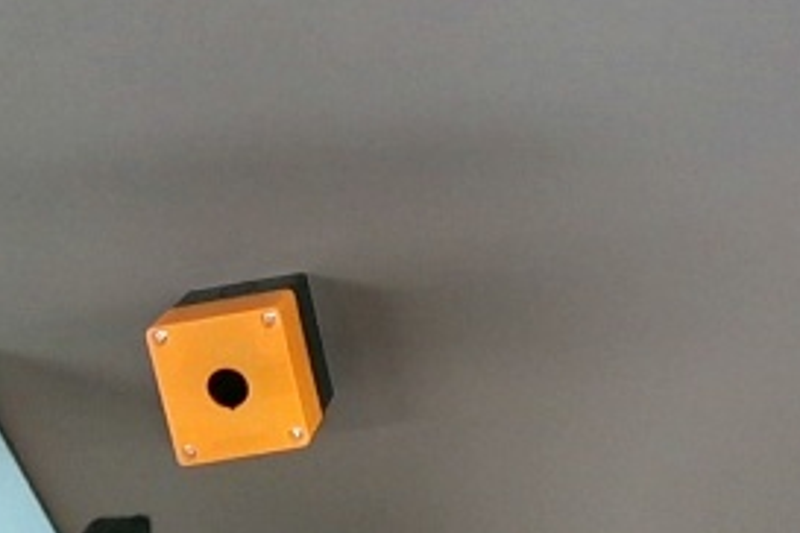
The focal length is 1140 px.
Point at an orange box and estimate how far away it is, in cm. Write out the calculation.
Position in the image: (241, 370)
Edges: (222, 288), (258, 452)
Span in pixels = √((258 - 222)² + (452 - 288)²) = 168 px
True span ≈ 8.9 cm
Distance from the camera = focal length × true span / span in pixels = 1140 × 8.9 / 168 = 60.4 cm
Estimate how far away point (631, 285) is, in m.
0.641
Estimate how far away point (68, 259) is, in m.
0.644
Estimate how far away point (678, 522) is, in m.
0.665
